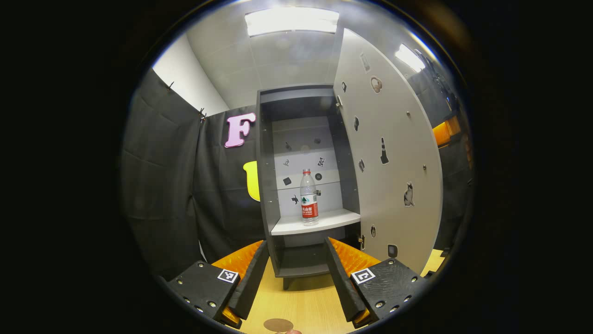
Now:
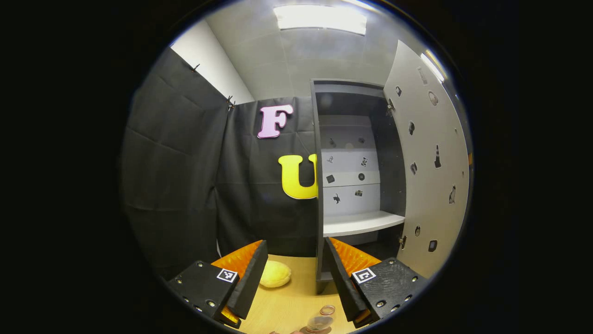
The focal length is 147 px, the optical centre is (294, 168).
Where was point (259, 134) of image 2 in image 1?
[226, 144]
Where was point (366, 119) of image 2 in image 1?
[324, 119]
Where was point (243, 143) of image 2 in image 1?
[213, 153]
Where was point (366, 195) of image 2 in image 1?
[325, 195]
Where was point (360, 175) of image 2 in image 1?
[317, 175]
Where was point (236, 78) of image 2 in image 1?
[209, 87]
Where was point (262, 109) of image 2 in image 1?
[228, 120]
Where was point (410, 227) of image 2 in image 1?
[366, 226]
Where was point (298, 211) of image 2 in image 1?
hidden
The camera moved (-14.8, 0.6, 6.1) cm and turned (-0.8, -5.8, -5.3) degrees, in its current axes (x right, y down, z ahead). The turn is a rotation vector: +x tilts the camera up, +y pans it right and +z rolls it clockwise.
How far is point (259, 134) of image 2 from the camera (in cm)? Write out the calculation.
Match in image 1: (226, 144)
Lens distortion: too large to triangulate
Estimated depth: about 107.9 cm
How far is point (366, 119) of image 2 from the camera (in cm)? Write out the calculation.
Match in image 1: (324, 119)
Lens distortion: too large to triangulate
Estimated depth: about 79.5 cm
